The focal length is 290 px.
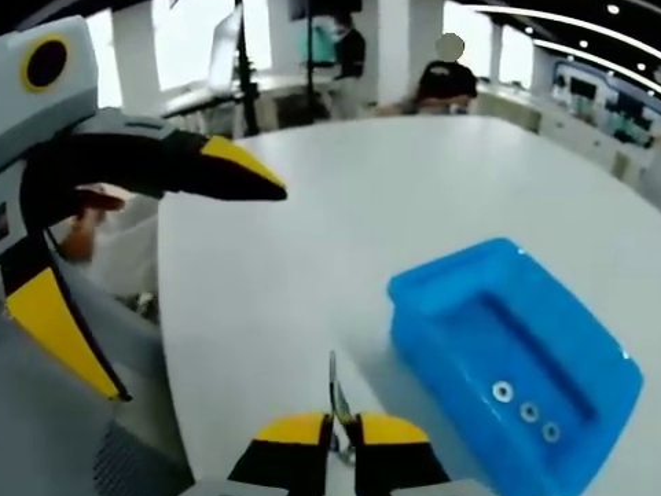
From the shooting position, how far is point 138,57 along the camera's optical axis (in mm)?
2511

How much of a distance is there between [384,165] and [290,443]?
44.9 centimetres

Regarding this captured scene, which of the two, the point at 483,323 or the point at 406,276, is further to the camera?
the point at 483,323

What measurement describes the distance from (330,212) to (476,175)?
0.284 metres

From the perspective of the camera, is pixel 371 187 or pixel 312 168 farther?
pixel 312 168

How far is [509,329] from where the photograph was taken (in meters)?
0.196

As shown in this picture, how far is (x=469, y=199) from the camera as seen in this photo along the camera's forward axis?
37.1 centimetres

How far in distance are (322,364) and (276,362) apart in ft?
0.104

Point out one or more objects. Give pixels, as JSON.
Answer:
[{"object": "tweezers", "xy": [335, 395]}]

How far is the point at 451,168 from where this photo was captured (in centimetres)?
46.5

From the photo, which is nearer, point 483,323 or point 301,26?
point 483,323

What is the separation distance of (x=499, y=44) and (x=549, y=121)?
335.2 cm

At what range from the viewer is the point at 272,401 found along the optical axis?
164mm

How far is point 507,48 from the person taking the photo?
364.3 cm

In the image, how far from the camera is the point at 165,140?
119 millimetres

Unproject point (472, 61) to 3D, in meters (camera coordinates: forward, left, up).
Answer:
(3.700, -2.305, 3.176)

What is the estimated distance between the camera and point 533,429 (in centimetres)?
12.8

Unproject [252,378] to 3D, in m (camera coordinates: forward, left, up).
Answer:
(0.178, 0.054, -0.088)
